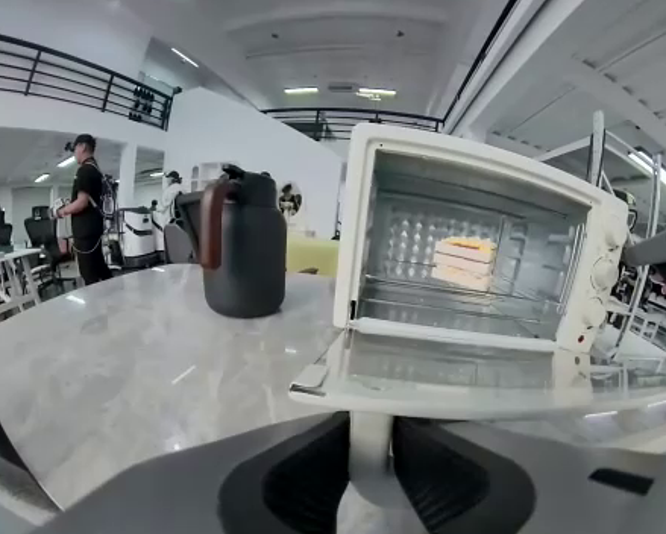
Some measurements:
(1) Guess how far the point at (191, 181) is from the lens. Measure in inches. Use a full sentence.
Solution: Measured from the camera, the point at (191, 181) is 156.0 in away.
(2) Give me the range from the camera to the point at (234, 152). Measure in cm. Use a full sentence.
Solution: From the viewpoint of this photo, the point at (234, 152) is 378.8 cm away.
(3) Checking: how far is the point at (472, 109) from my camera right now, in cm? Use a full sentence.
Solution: The point at (472, 109) lies at roughly 221.0 cm from the camera.
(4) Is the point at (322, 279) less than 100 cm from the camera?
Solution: yes
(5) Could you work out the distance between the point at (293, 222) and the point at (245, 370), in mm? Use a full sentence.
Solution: A straight line from the point at (293, 222) to the point at (245, 370) would be 3806 mm long.
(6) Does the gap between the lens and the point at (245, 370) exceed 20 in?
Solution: no
